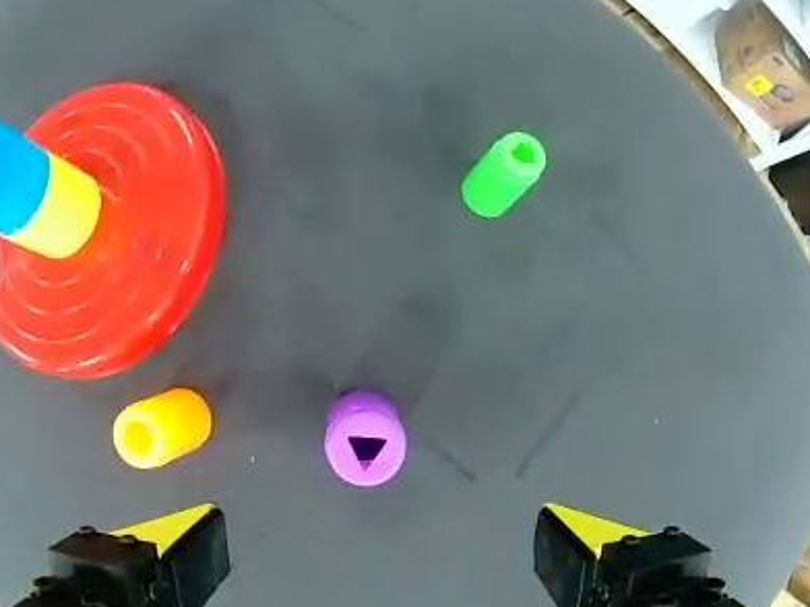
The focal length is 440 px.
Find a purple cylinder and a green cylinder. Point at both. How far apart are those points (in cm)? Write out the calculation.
Purple cylinder: at (366, 434), depth ≈ 16.3 cm
Green cylinder: at (513, 162), depth ≈ 16.9 cm
Difference across the image ≈ 12.9 cm
Depth difference = 16.9 - 16.3 = 0.6 cm
Straight-line distance = sqrt(difference across the image^2 + depth difference^2) = sqrt(12.9^2 + 0.6^2) = 12.9 cm
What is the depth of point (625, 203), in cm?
23.2
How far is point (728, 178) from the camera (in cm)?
24.4
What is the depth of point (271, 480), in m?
0.21
